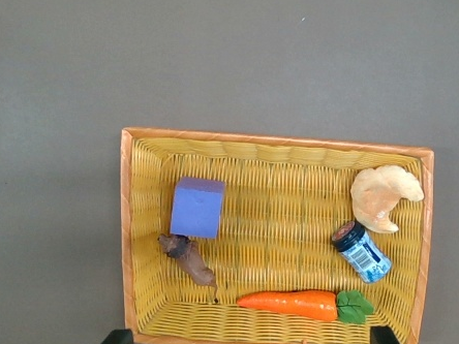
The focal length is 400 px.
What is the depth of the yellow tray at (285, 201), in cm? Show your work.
Actual size ≈ 39.5 cm
Edges: (122, 234), (428, 256)
Size in the image = √((428 − 122)² + (256 − 234)²) = 307 px
Distance = focal length × actual size / size in the image = 400 × 39.5 / 307 = 51.5 cm
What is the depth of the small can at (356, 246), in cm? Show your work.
Actual size ≈ 8.7 cm
Edges: (340, 227), (383, 276)
Size in the image = √((383 − 340)² + (276 − 227)²) = 65 px
Distance = focal length × actual size / size in the image = 400 × 8.7 / 65 = 53.5 cm
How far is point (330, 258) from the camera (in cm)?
58.0
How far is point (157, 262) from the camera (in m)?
0.561
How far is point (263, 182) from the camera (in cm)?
56.3
